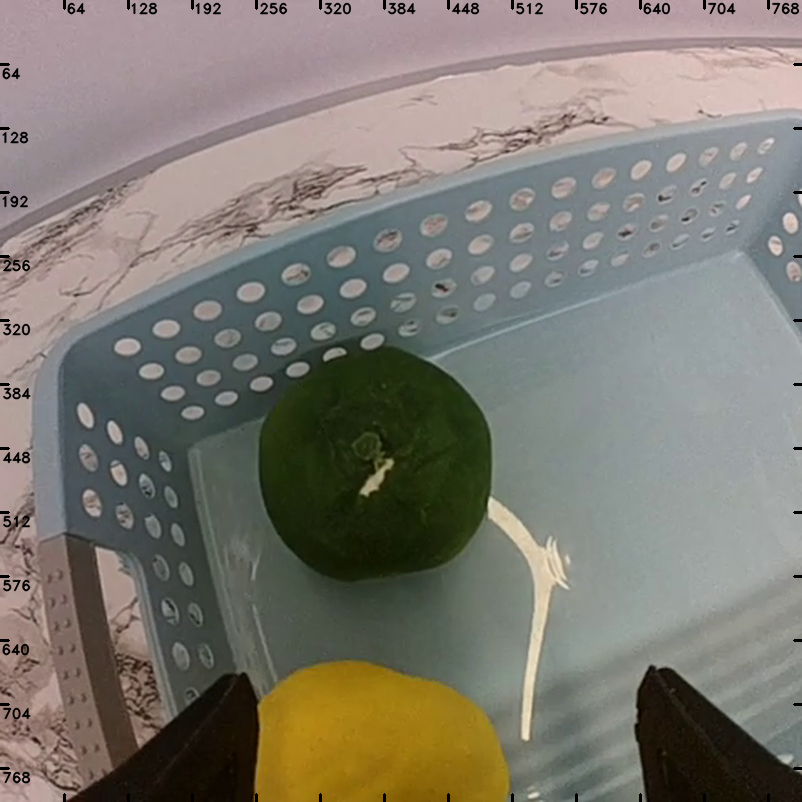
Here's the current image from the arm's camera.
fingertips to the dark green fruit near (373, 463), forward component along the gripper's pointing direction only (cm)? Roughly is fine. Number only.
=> 7
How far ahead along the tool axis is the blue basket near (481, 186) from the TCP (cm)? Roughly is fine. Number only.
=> 11
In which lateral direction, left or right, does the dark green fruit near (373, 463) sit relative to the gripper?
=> left
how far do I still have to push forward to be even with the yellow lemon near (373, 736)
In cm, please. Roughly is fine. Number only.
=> 2
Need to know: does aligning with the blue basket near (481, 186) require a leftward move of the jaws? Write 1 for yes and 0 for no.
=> 0
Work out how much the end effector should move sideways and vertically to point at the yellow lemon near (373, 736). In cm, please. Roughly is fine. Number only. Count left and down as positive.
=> +2, +4
